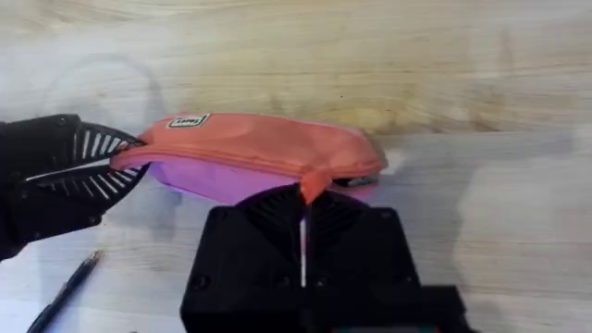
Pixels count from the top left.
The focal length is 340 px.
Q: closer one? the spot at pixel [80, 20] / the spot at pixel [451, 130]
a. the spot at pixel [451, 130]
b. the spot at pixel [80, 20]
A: a. the spot at pixel [451, 130]
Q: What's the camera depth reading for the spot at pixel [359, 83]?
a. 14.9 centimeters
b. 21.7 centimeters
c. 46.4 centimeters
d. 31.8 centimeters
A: d. 31.8 centimeters
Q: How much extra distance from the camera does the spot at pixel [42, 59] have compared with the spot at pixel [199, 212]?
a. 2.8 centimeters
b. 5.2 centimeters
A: b. 5.2 centimeters
